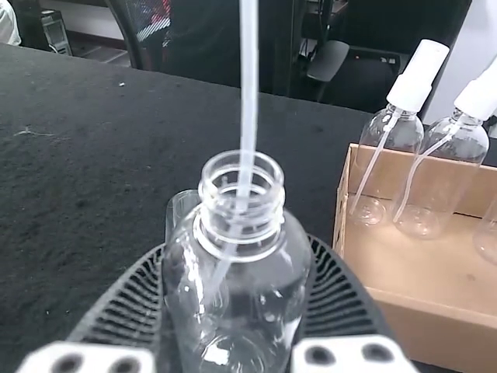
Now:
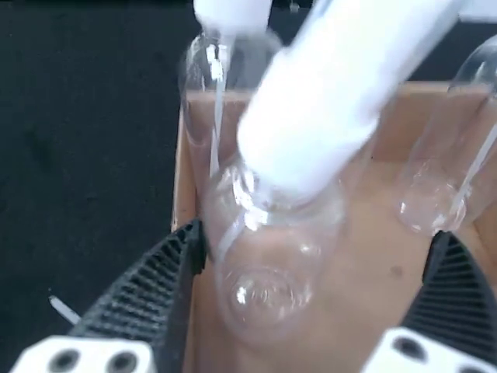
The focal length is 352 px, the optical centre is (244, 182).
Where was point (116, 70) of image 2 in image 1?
[286, 116]
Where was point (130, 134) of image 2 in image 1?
[295, 152]
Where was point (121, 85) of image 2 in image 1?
[290, 125]
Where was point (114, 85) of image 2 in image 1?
[285, 124]
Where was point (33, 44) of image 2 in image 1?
[234, 93]
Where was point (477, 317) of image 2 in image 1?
on the gripper
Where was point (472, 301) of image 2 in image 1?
on the gripper
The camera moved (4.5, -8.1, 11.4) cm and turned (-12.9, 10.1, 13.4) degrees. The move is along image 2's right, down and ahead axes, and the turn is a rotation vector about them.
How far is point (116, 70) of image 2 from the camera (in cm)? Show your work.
Same point in image 1: (286, 116)
Lens distortion: small
With the camera's turn undone = (286, 116) rotated by (12.9, -10.1, -13.4) degrees = (197, 28)
Parallax in x = 197 - 116 = 81 px
Pixels from centre = 197 - 244 = -47 px
Depth = (focal length × move right - pixels from centre × move ahead) / parallax = (352 × 4.5 - (-47) × 11.4) / 81 = (1584 - (-535.8)) / 81 = 2119.8 / 81 = 26.2 cm
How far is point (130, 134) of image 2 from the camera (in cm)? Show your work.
Same point in image 1: (295, 152)
Lens distortion: small
With the camera's turn undone = (295, 152) rotated by (12.9, -10.1, -13.4) degrees = (216, 66)
Parallax in x = 216 - 130 = 86 px
Pixels from centre = 216 - 244 = -28 px
Depth = (focal length × move right - pixels from centre × move ahead) / parallax = (352 × 4.5 - (-28) × 11.4) / 86 = (1584 - (-319.2)) / 86 = 1903.2 / 86 = 22.1 cm
